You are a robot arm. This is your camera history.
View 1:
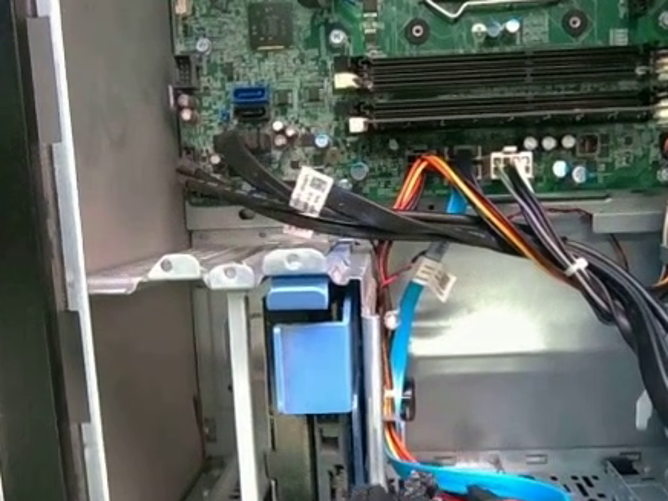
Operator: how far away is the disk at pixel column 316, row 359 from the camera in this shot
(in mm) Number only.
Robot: 172
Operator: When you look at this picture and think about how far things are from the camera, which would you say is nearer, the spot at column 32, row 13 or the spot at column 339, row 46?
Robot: spot at column 32, row 13
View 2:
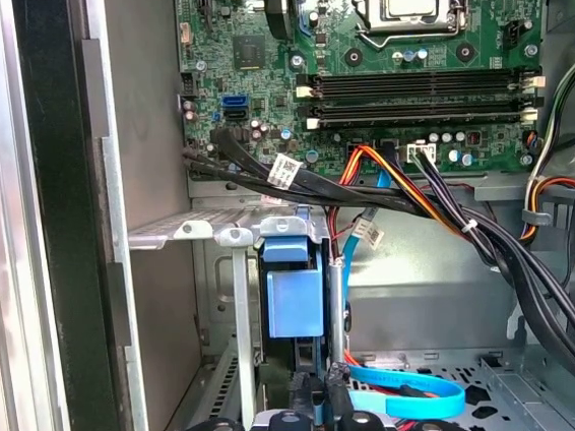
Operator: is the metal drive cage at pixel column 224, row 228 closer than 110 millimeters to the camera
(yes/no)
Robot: no
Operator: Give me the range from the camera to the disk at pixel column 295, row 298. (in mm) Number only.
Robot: 154
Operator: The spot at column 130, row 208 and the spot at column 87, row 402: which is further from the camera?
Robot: spot at column 130, row 208
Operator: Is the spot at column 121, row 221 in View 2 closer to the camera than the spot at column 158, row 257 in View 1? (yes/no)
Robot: yes
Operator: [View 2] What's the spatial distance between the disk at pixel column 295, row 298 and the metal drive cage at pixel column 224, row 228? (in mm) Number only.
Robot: 38
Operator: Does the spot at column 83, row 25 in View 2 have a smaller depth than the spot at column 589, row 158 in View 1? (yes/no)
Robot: yes
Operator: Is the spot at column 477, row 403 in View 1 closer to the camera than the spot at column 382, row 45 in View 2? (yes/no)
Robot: no
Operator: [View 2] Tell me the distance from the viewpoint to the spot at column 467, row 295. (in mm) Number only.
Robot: 310
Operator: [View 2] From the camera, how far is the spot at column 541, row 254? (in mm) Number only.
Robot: 252
